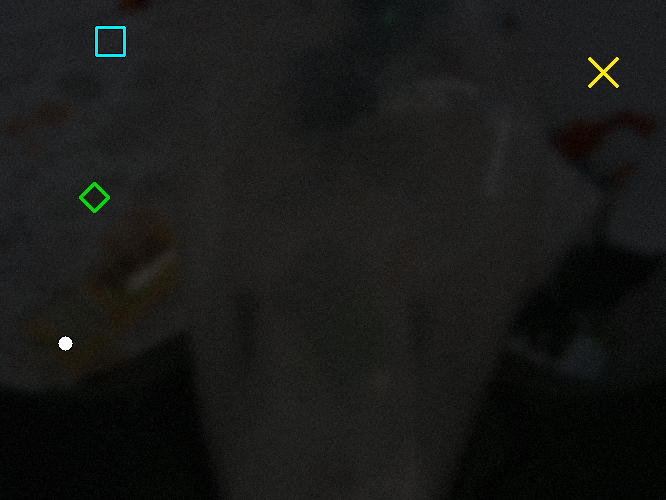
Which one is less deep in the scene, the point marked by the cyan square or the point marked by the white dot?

the point marked by the white dot

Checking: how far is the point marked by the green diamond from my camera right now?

475 millimetres

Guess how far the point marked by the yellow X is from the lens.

659 millimetres

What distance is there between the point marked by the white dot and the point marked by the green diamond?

197 millimetres

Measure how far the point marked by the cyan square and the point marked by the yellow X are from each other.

771 millimetres

